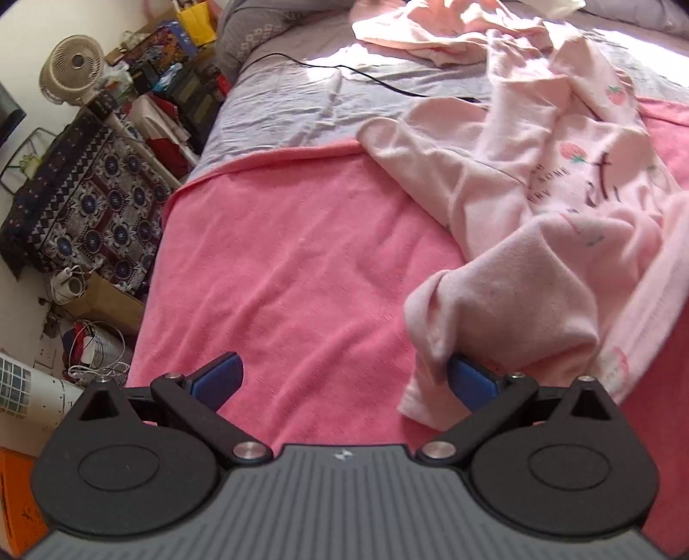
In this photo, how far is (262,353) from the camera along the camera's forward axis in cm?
23.3

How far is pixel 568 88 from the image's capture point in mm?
256

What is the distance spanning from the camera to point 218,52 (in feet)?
2.19

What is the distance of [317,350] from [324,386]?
26 mm

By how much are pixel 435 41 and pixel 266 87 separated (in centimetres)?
30.6

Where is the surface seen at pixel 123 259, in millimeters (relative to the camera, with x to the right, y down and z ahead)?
(-875, -83, 1044)

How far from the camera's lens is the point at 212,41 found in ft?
4.90

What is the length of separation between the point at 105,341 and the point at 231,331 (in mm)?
956

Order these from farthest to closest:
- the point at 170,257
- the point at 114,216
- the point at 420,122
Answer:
the point at 114,216, the point at 170,257, the point at 420,122

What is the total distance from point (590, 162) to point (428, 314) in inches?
9.45

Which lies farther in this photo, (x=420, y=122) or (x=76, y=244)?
(x=76, y=244)

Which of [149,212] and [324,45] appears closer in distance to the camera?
[324,45]

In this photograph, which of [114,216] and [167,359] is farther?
[114,216]

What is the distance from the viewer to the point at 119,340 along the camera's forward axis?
93.2 cm

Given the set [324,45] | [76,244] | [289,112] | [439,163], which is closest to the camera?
[439,163]

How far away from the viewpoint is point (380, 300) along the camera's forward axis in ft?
0.76

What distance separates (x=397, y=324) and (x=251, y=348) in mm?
113

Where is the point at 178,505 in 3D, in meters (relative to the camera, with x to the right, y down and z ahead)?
(-0.029, 0.039, 0.040)

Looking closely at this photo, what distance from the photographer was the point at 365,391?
0.20 metres

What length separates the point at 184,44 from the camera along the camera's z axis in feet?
4.07

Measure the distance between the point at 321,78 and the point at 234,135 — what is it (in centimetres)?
17.4

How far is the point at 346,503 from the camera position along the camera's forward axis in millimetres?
46

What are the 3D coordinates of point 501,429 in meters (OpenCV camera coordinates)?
(0.039, 0.037, 0.068)
